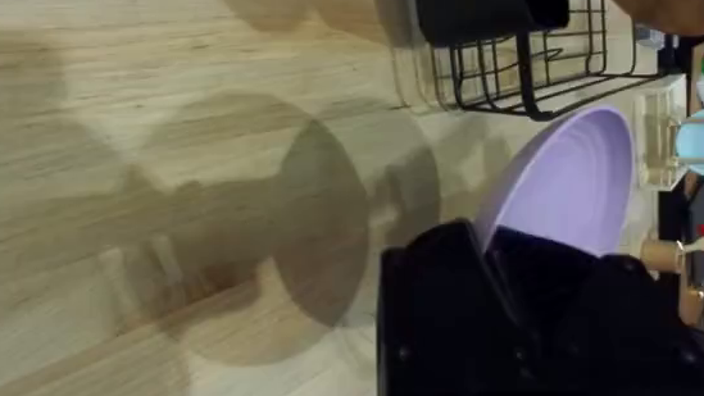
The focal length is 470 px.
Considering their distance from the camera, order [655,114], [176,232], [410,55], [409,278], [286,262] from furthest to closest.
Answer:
[655,114] > [410,55] > [286,262] > [176,232] > [409,278]

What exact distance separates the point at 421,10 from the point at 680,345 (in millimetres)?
290

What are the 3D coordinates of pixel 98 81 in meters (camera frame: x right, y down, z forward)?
(-0.129, -0.059, 0.241)

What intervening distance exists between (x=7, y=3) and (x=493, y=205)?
0.760 feet

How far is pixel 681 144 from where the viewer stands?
784mm

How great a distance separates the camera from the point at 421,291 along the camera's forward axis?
14.6 centimetres

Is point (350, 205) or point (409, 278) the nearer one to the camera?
point (409, 278)

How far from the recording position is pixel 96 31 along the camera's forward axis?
0.239 m

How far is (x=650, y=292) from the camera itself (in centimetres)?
14.1

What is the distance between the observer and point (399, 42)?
0.387 meters

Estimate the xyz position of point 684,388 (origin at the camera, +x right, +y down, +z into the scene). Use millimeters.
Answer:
(79, 46, 109)

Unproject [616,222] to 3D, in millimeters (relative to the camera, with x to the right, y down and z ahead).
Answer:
(141, 13, 244)

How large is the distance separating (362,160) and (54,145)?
20.5 centimetres

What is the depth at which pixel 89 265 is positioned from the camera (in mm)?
244

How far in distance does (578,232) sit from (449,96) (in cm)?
23.0

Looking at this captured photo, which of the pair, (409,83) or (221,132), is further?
(409,83)

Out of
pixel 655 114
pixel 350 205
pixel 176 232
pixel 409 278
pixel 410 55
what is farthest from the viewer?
pixel 655 114

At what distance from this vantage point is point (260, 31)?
0.984 ft

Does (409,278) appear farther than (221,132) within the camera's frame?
No

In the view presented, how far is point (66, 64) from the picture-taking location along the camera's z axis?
23.1 cm

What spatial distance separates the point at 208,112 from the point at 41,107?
8.3 cm

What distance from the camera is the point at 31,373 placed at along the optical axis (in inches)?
9.10

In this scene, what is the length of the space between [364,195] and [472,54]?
0.196m
